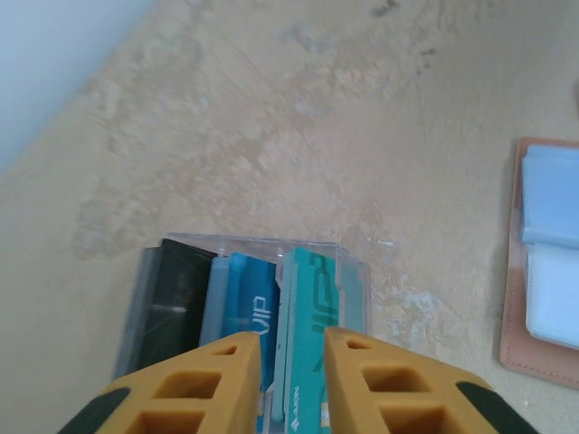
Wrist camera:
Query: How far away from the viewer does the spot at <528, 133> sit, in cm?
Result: Roughly 25.7 cm
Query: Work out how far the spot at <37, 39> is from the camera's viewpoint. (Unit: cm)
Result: Roughly 38.5 cm
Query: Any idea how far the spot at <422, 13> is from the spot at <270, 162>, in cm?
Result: Roughly 20.7 cm
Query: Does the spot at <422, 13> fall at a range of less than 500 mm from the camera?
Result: Yes
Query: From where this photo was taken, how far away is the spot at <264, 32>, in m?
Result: Roughly 0.362 m
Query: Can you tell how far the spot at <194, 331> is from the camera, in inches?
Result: Roughly 7.3 in
